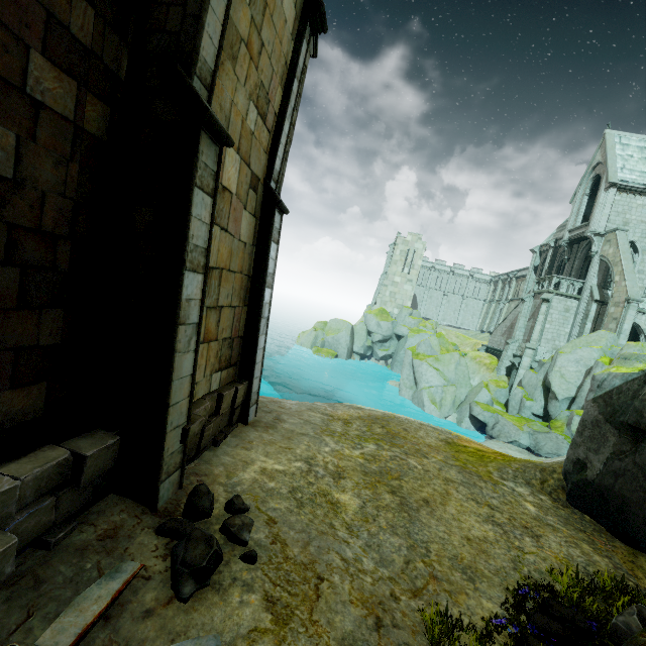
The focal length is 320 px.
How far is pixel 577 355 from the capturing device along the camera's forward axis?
23.2m

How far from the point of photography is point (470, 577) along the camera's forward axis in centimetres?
532

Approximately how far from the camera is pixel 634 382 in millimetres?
7656

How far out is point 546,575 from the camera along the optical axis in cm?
566

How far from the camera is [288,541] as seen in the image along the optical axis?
497 cm

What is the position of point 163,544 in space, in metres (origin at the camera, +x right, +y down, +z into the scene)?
(-2.12, 2.93, 4.27)

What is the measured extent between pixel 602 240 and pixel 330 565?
34481 millimetres

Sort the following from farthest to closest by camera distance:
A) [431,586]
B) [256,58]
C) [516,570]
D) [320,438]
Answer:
[320,438], [256,58], [516,570], [431,586]

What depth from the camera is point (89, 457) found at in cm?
406

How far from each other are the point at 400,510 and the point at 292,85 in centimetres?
1003

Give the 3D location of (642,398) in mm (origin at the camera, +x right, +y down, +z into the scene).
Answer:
(7008, 1650, 7086)

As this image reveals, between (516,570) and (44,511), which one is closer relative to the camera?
(44,511)

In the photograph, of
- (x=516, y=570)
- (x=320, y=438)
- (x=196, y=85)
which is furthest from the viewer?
(x=320, y=438)

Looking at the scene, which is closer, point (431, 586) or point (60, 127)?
point (60, 127)

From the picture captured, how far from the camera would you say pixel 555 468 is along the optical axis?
30.3 feet

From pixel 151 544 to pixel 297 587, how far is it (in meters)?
1.99

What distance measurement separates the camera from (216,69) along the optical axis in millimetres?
4930

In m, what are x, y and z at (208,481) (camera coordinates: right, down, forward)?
(-2.08, 2.89, 5.88)

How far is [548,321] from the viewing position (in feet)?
94.5

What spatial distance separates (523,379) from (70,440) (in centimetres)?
3086

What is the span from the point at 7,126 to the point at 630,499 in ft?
39.6

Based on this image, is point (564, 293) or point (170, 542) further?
point (564, 293)

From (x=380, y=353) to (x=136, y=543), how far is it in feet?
157
